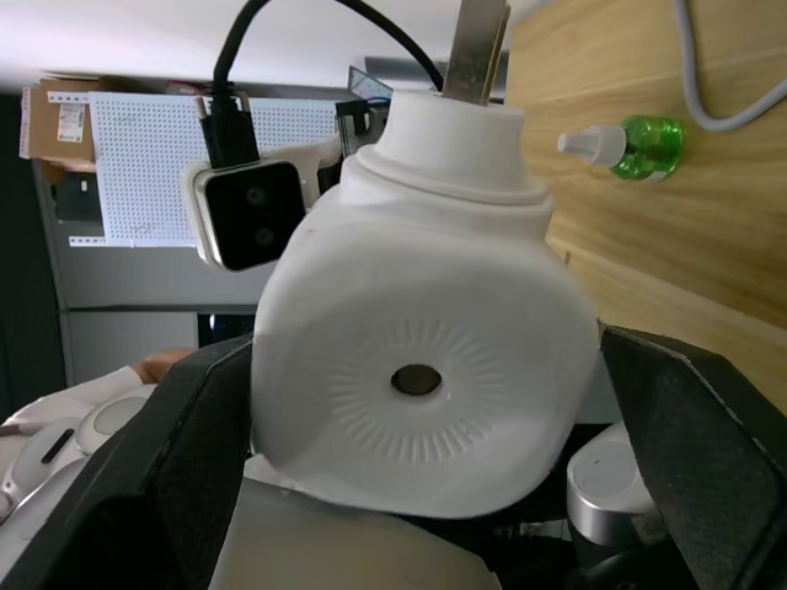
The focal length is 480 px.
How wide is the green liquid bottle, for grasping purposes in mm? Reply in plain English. Probably around 37 millimetres.
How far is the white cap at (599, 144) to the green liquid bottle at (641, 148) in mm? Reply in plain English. About 30 millimetres.
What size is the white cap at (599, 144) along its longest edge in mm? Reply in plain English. That's around 46 millimetres.
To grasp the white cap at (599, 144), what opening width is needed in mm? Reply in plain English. I'd estimate 24 millimetres.
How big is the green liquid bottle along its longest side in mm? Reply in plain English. Best guess, 85 millimetres.
